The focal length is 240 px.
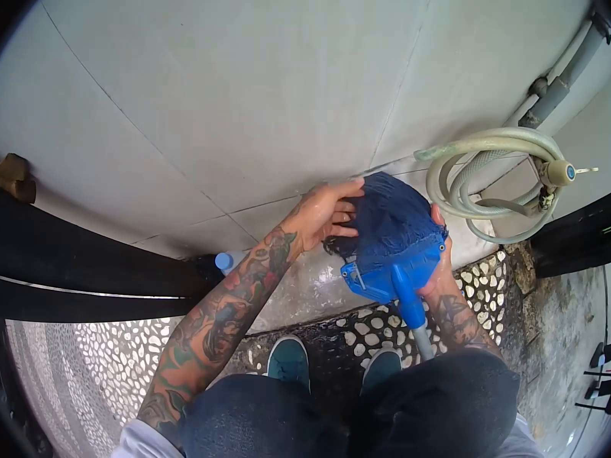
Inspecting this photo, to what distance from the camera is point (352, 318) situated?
564mm

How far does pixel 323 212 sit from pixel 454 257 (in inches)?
21.29

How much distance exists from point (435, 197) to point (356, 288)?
231 mm

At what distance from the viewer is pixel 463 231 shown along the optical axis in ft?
2.049

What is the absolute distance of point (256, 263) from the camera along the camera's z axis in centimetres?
28.4

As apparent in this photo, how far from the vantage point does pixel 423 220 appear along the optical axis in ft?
1.041

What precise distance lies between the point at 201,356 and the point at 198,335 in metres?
0.027

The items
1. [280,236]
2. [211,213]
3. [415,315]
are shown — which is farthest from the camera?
[211,213]

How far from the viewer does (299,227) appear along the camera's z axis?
0.303 metres

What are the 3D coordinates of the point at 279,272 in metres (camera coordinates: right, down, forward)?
(-0.034, 0.057, 0.302)

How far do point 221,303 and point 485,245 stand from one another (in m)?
0.783

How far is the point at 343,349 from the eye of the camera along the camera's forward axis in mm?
541

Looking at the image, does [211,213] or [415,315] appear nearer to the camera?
[415,315]

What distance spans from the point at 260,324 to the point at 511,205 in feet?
2.232

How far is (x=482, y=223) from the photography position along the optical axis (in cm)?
62.2

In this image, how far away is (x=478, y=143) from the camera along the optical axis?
0.687 feet

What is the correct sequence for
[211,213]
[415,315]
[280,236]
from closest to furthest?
[280,236] < [415,315] < [211,213]

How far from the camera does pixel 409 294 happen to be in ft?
1.099

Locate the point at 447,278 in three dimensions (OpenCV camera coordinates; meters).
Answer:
(0.232, 0.081, 0.328)

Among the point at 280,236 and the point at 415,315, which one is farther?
the point at 415,315

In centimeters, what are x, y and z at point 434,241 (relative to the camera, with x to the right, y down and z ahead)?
(18.6, 1.8, 30.0)

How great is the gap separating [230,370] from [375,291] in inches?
18.02
